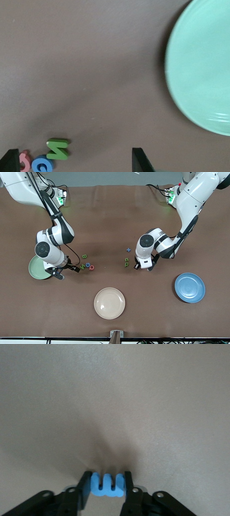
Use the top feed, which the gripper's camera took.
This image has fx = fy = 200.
- In which direction and by how much should the end effector translate sideways to align with the mint plate near column 213, row 60?
- 17.3 cm to the right
- wrist view, how much up or down to line the jaws with the mint plate near column 213, row 60?
- 7.6 cm up
- The mint plate near column 213, row 60 — how far ahead of the fingertips along the approach axis?
- 9.3 cm
